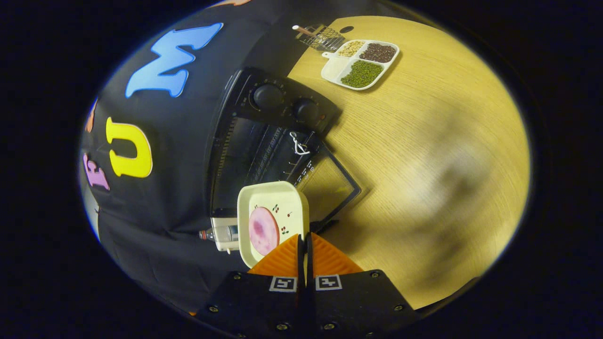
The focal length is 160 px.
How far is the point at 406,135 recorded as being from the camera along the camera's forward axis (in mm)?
166

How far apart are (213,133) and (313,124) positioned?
157mm

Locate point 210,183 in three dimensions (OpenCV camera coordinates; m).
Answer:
(-0.162, 0.023, 0.230)

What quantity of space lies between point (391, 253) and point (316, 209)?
146 millimetres

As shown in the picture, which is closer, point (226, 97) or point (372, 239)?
point (226, 97)

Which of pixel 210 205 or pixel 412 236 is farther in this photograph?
pixel 210 205

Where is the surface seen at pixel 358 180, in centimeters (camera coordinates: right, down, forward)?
(8.7, 1.4, 22.5)

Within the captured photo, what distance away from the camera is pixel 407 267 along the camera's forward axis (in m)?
0.136

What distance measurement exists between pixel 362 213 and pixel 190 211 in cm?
90.4

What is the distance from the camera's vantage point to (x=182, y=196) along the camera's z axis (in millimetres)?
613

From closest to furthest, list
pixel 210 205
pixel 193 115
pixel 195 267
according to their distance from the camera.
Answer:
pixel 210 205 → pixel 193 115 → pixel 195 267

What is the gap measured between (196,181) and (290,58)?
2.408 feet

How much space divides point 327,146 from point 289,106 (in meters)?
0.118

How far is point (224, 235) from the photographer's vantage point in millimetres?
385

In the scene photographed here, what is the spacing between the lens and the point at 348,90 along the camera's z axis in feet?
0.785

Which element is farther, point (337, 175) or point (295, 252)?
point (337, 175)

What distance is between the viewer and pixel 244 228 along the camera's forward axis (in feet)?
0.718

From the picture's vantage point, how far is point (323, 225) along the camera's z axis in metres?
0.215

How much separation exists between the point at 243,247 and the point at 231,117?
8.75 inches

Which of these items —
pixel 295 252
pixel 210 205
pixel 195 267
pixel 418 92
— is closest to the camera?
pixel 295 252

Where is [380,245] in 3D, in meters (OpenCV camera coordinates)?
(0.115, 0.123, 0.181)

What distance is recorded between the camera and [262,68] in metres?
0.371

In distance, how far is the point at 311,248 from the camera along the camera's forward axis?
11.0 centimetres
